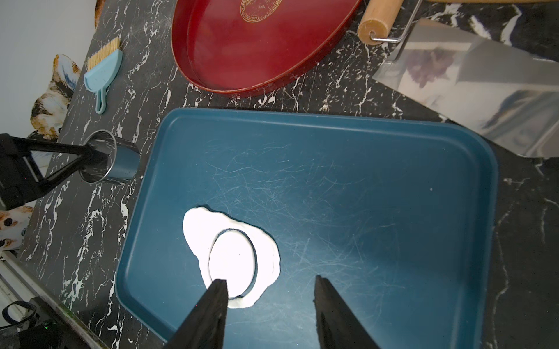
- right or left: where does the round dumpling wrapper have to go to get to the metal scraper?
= right
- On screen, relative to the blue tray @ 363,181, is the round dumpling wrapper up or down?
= down
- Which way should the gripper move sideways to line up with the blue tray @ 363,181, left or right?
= right
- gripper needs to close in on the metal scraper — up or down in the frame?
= up
